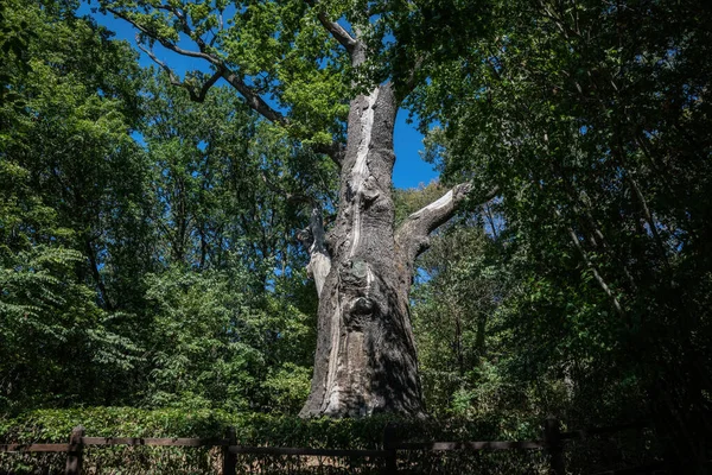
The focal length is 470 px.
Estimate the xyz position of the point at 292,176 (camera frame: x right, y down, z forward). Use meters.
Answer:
(-3.21, -3.09, 23.61)

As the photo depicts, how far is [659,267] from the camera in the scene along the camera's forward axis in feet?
16.5

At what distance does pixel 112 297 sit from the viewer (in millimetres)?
18875

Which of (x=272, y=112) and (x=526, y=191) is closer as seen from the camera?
(x=526, y=191)

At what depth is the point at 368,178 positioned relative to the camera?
10.3 metres

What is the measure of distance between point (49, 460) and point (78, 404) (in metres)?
7.75

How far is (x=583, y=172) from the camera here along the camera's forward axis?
5.48 meters

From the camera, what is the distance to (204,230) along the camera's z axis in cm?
2464

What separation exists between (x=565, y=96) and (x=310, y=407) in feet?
21.3

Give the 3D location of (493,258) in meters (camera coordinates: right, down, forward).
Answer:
(2.41, 0.37, 8.22)

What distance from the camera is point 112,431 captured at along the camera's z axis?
21.6 feet

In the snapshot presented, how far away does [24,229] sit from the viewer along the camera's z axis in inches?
554

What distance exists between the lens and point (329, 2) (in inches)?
377

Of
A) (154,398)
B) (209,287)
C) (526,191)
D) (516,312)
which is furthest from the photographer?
(209,287)

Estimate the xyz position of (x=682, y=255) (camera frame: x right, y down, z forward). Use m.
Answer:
(3.03, 0.17, 4.32)

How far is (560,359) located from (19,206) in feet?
46.8

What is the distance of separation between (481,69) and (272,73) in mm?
9221

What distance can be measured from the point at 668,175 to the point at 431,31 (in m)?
2.77

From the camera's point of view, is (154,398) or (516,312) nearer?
(516,312)

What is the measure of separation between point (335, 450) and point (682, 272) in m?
3.66

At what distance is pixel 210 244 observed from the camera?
25000mm

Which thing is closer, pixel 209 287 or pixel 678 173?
pixel 678 173

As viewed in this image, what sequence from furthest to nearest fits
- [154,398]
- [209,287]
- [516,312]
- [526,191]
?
[209,287] > [154,398] > [516,312] > [526,191]
